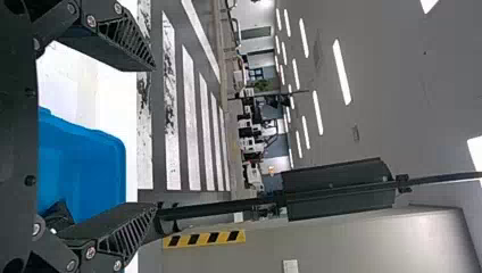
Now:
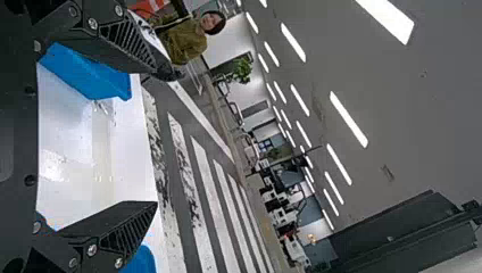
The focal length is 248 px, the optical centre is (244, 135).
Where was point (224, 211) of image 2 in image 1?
[198, 124]
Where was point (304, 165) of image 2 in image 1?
[286, 104]
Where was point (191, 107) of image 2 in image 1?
[189, 12]
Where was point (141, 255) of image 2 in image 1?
[116, 145]
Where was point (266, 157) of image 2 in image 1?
[253, 86]
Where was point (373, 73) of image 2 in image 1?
[383, 33]
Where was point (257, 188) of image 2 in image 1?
[235, 113]
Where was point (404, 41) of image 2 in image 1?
[425, 10]
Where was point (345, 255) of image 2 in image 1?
[289, 189]
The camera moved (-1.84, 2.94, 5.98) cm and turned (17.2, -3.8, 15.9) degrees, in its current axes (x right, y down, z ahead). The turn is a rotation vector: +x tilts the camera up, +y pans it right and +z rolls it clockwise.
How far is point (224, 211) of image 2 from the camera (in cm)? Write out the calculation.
In image 1: (198, 124)
Lens distortion: small
Corrected for the turn = (198, 124) rotated by (-17.2, 3.8, -15.9) degrees = (223, 210)
Disparity in x = 223 - 224 = -1 px, too small to triangulate
Depth ≈ 396.4 cm
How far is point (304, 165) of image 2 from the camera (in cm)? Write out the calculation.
In image 1: (286, 104)
Lens distortion: small
Corrected for the turn = (286, 104) rotated by (-17.2, 3.8, -15.9) degrees = (303, 165)
Disparity in x = 303 - 304 = -1 px, too small to triangulate
Depth ≈ 716.4 cm
